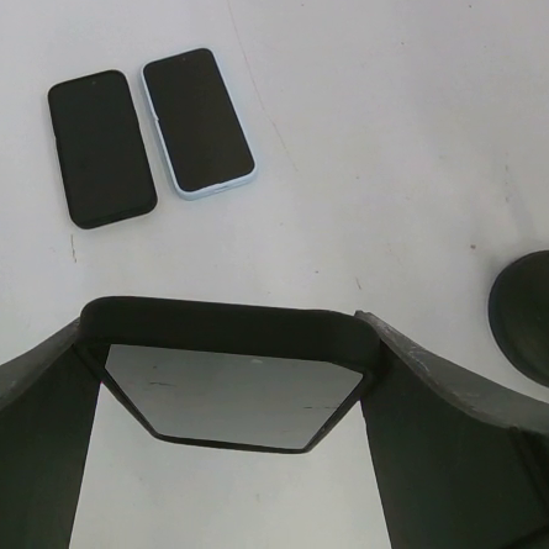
narrower than 10 cm, the light-blue-cased phone at (199, 123)? Write 1 for yes and 0 for no.
1
I'd like to know which is nearer the camera: the black phone at (233, 391) or the light-blue-cased phone at (199, 123).
The black phone sits closer.
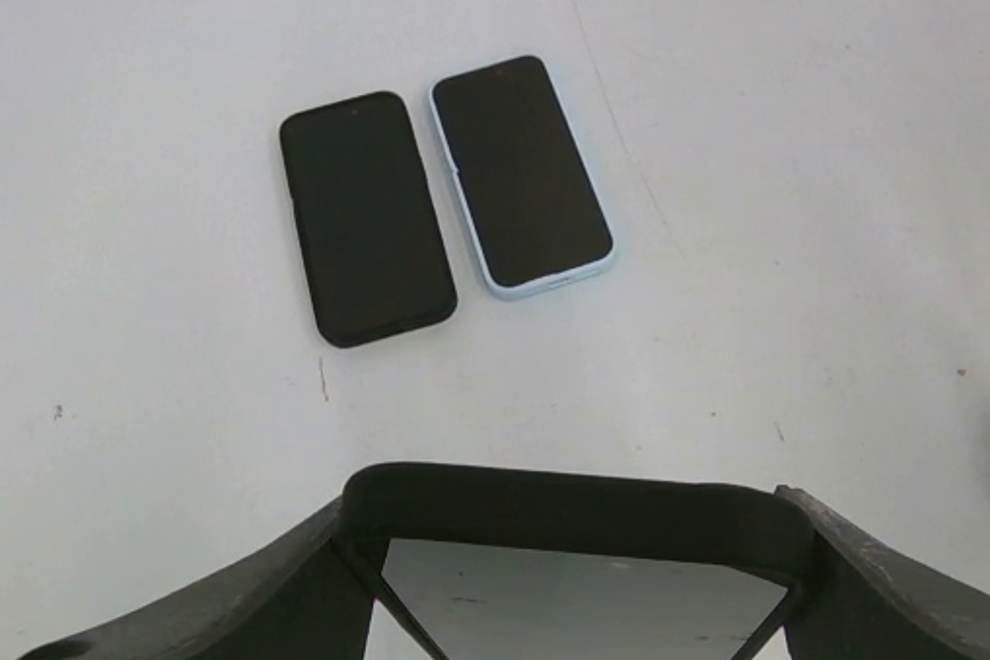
I'd like to know which is nearer the camera: the glossy grey screen or the black phone at (364, 219).
The glossy grey screen sits closer.
